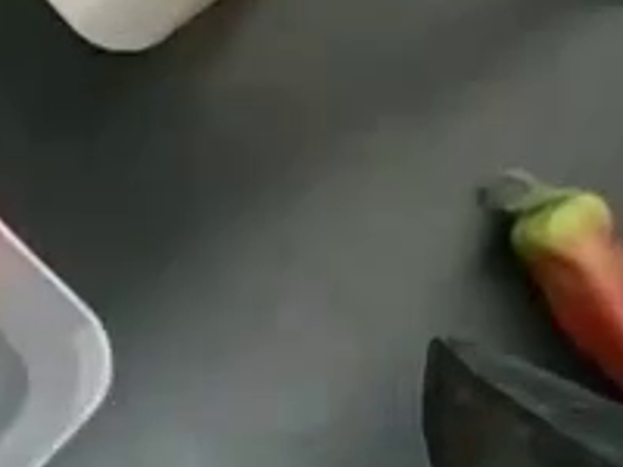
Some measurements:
How far is pixel <450, 135> away from pixel <456, 381> (meters)? Tell me briefly.
Straight line: 0.326 meters.

Depth estimate for pixel <512, 244>, please. In meters, please. Tell me briefly.
The depth is 0.421 meters.

If I drew a straight line from pixel <179, 14> to pixel <621, 219>, how long would it be (meters)? Tell me briefly.
approx 0.208 meters

How far back from the lens is pixel <450, 135> (meters)? Tell me briefly.
0.423 meters or so.

How far away from the viewer does pixel <179, 14> sit (meters)? Tell me briefly.
The depth is 0.346 meters.

